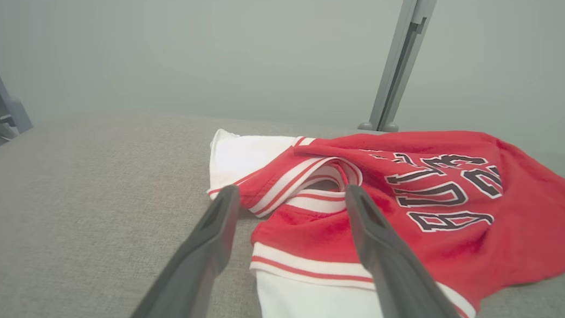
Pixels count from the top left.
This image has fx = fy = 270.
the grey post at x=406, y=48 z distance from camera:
61.5 cm
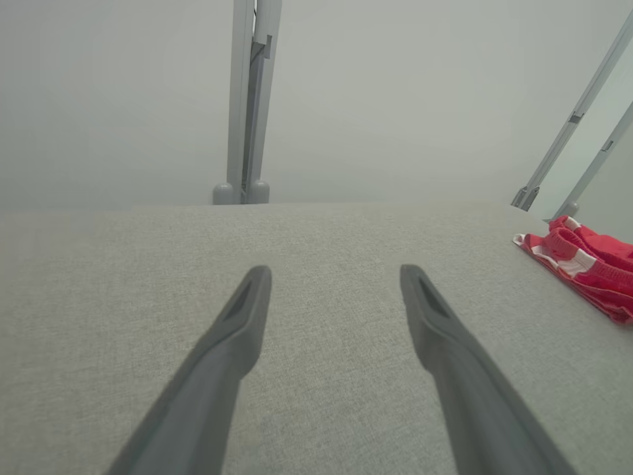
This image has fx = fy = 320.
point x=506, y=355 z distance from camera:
23.8 cm
